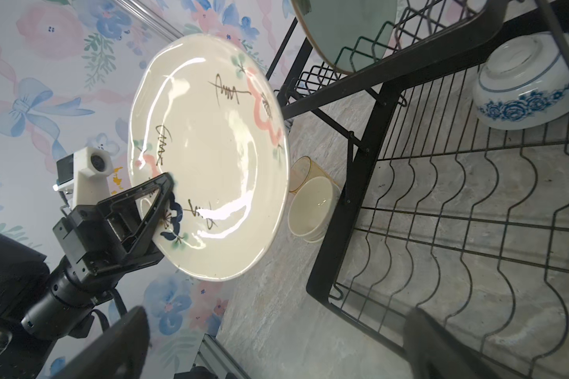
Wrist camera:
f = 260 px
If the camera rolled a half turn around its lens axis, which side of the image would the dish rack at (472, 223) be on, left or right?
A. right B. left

B

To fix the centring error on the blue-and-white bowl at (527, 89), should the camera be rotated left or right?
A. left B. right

B

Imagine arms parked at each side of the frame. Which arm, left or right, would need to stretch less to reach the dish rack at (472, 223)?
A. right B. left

A

